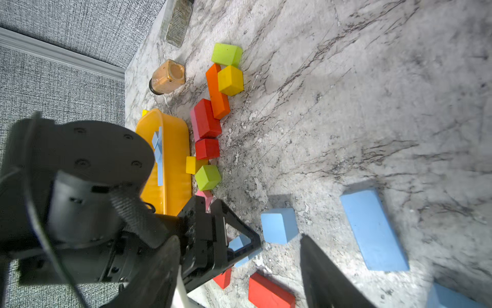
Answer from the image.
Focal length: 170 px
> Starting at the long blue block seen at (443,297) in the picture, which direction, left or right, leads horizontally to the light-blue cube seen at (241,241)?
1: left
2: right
1
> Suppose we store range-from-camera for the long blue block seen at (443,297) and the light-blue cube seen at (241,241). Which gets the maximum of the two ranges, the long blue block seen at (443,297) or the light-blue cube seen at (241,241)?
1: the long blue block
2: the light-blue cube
2
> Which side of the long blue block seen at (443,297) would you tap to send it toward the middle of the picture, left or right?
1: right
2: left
1
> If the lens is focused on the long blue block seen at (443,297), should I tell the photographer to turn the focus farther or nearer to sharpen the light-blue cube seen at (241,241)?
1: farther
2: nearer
1
